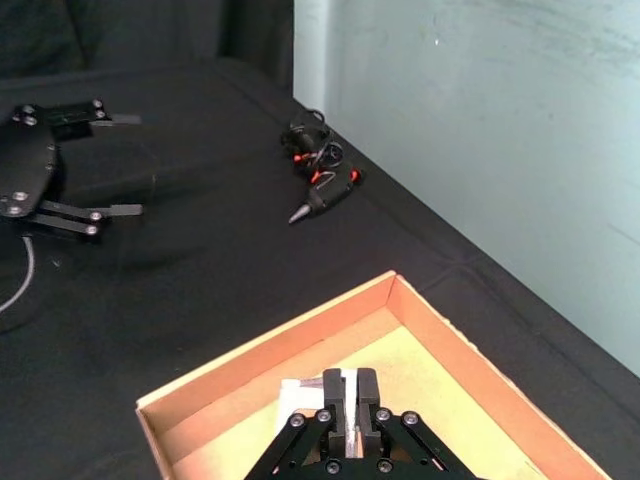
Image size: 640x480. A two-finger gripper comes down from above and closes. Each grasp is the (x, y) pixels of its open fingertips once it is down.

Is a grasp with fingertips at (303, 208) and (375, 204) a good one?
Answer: No

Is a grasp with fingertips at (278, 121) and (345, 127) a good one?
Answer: No

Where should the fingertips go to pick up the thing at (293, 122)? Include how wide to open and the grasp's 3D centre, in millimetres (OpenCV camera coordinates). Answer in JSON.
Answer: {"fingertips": [[276, 154], [352, 159]], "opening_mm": 90, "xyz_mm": [-6, -99, 463]}

